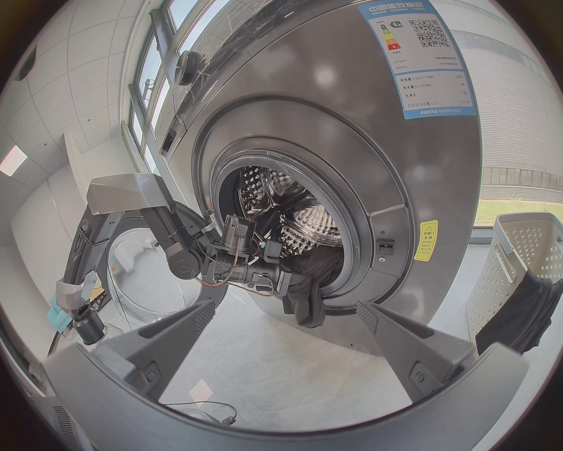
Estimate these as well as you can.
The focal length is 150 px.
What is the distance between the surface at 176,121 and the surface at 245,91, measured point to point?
19.0 centimeters
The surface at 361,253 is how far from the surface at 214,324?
84.7 centimeters
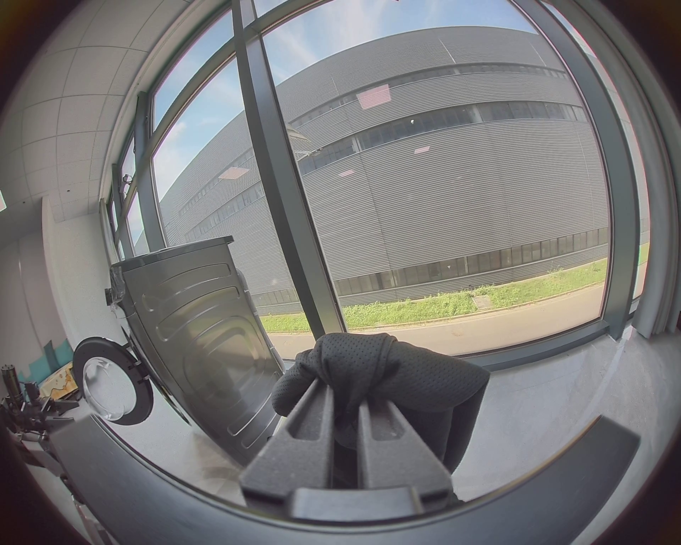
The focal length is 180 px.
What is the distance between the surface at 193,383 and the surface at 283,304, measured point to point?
59.7 centimeters
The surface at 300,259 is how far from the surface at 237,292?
26.0 centimeters
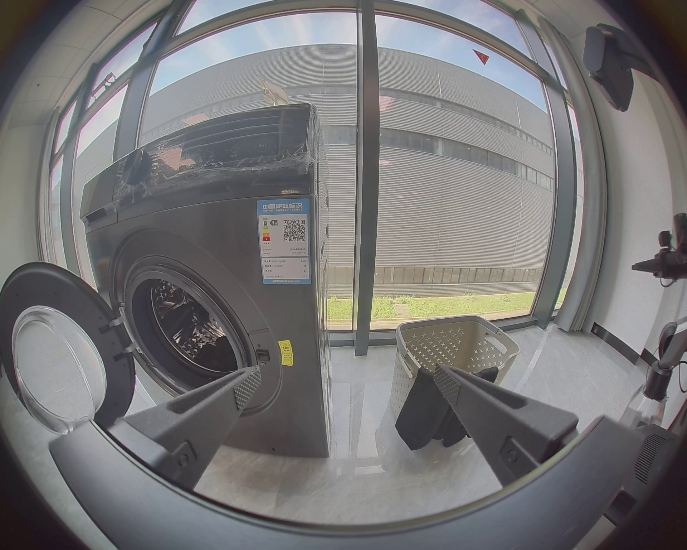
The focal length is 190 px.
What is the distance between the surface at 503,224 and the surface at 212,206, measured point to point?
135.0 centimeters
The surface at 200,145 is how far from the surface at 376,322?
106.8 centimeters
